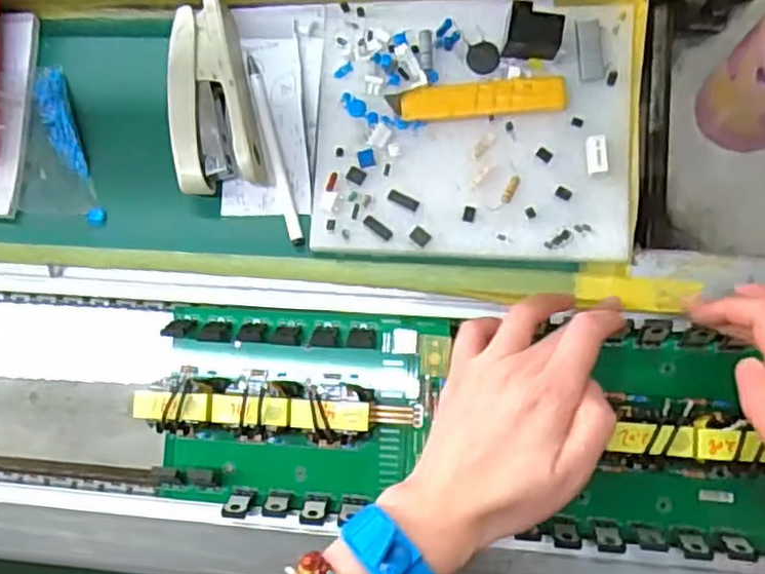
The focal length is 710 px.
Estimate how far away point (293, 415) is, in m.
0.393
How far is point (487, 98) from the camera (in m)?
0.422
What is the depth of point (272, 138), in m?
0.445
